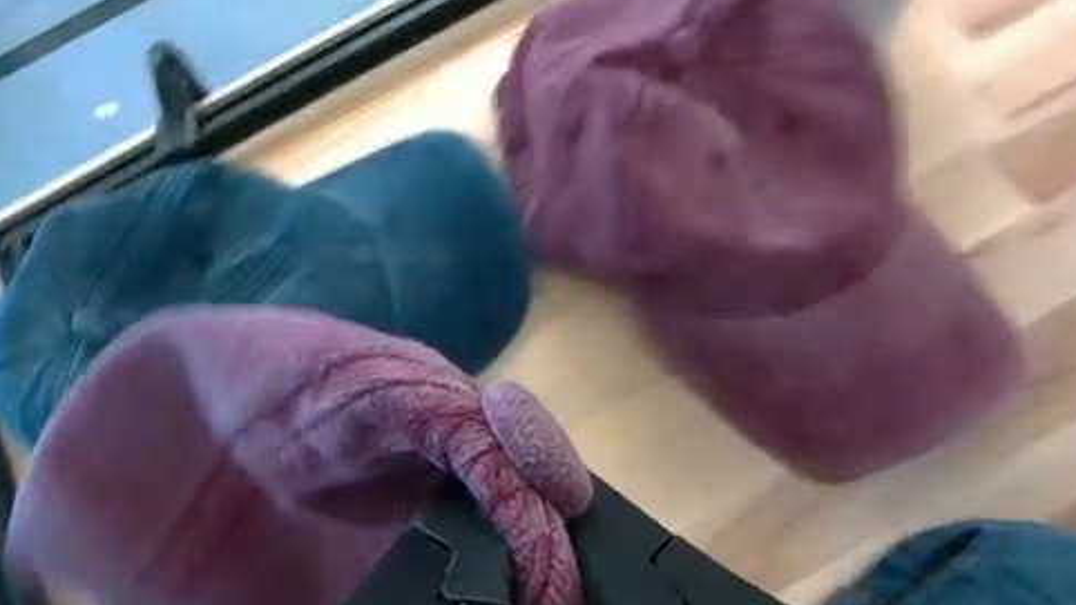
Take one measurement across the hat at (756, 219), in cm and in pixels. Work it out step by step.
Actual span ≈ 13.0 cm
Opposite edges: (620, 288), (897, 148)
Span in the image = √((897 − 620)² + (288 − 148)²) = 310 px
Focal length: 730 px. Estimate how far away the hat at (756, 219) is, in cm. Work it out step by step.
Depth = focal length × actual span / span in the image = 730 × 13.0 / 310 = 30.6 cm
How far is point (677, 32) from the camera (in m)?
0.321
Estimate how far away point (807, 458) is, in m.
0.322
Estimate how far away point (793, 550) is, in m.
0.321
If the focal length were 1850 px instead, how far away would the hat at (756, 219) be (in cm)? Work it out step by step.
Depth = focal length × actual span / span in the image = 1850 × 13.0 / 310 = 77.6 cm
